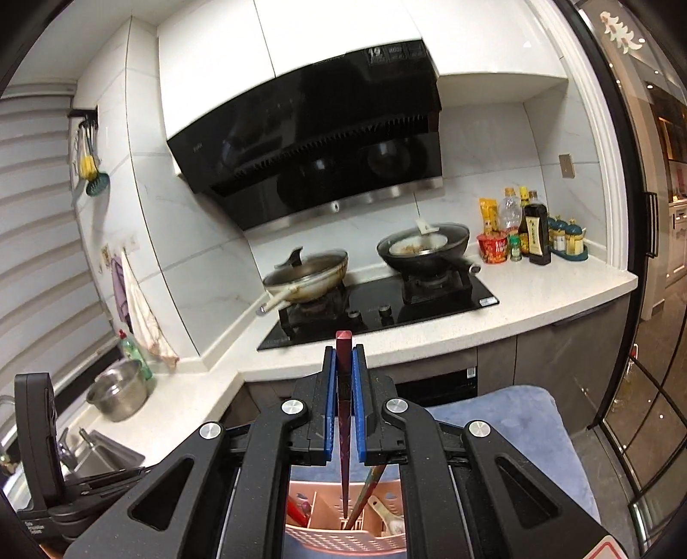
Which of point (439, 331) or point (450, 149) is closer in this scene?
point (439, 331)

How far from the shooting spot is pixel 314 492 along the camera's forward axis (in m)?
0.263

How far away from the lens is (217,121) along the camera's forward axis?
65.3 cm

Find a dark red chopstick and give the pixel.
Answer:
[343, 430]

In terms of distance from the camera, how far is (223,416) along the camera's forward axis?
0.609m

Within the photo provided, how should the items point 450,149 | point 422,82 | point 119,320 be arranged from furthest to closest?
point 450,149, point 119,320, point 422,82

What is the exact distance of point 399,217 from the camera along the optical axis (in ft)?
3.573

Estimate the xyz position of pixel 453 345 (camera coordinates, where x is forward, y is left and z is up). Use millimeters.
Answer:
(608, -266, -140)

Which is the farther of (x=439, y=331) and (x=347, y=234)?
(x=347, y=234)

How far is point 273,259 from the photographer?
1235 millimetres

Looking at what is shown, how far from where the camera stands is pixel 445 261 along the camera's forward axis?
762 millimetres

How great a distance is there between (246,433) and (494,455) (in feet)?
0.237

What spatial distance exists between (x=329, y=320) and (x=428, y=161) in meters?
0.682

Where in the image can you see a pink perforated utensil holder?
[341, 535]

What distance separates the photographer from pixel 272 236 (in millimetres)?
1194

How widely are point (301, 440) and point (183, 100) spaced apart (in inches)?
41.97

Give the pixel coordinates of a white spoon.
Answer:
[388, 518]

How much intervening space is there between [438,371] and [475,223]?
28.36 inches

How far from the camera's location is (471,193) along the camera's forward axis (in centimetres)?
100.6

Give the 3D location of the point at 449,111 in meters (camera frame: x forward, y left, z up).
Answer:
(0.892, -0.448, 0.763)
